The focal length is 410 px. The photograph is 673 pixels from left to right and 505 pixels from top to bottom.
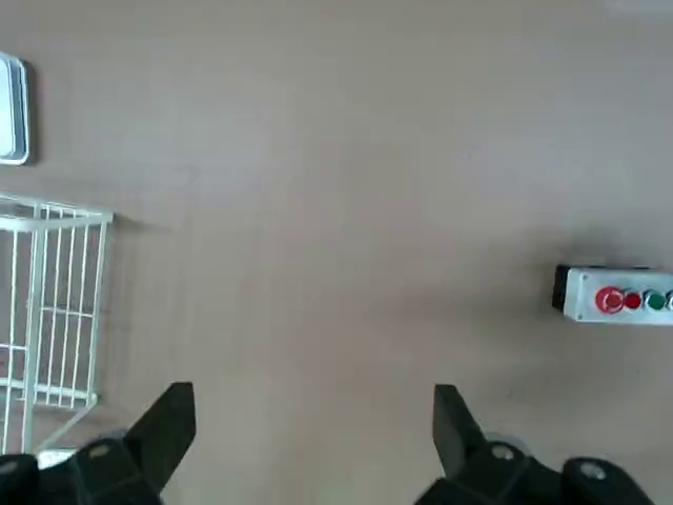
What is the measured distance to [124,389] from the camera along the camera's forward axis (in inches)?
25.94

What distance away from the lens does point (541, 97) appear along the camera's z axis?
0.587m

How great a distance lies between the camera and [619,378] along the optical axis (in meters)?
0.652

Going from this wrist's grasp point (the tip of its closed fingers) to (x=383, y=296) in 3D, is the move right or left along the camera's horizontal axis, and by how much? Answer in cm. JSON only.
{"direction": "right", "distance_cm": 7.8}

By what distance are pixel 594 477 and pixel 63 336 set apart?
0.748 metres

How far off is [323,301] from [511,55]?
0.452 meters

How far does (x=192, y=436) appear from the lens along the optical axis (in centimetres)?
14.0

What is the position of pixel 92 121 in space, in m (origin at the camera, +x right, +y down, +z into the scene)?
(-0.362, -0.201, 0.595)

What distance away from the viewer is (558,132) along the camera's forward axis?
595 millimetres

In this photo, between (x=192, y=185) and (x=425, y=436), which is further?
(x=425, y=436)

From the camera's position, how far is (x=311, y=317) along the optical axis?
63.9 centimetres

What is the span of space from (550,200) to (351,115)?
0.324 meters

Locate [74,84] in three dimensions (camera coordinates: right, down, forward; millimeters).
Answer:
(-384, -252, 587)

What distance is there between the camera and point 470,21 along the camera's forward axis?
1.875ft

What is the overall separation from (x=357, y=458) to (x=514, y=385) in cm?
28.4

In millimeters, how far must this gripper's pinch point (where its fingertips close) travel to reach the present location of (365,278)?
476

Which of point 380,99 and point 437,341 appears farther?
point 437,341

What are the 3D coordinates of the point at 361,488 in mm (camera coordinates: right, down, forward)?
(39, 389, 684)

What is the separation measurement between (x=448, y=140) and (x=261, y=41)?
30.4 cm

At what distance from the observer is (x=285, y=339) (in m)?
0.644

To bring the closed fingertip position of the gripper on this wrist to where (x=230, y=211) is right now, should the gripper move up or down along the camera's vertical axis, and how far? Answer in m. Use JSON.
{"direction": "up", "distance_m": 0.120}

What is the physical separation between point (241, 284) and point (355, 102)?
1.054ft

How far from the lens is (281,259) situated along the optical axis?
62.5 cm

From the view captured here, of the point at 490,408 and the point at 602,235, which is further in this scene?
the point at 490,408

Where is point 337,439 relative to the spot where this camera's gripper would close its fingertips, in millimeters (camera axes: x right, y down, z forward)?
(6, 248, 514)
